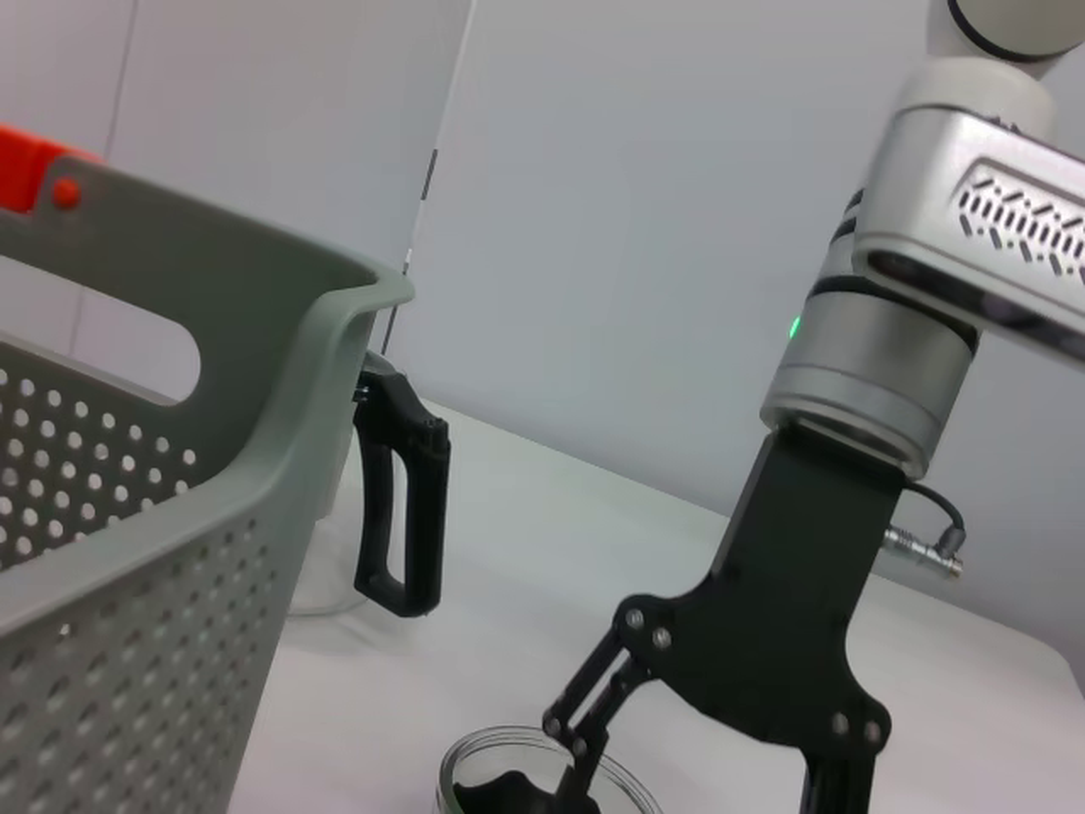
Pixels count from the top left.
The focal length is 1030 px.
[request] Report the depth value at the black handle. No need to be exact.
[reply] ~45 cm
[request] Along whichever side is longest, how long is the black handle? No need to be exact.
[reply] ~11 cm
[request] Any idea how far the black handle near x=394, y=423 is from the grey-green storage bin near x=156, y=521? No need to be exact.
[reply] ~28 cm
[request] Please report the distance between the lens and the grey-green storage bin. No need to be exact.
[reply] ~18 cm
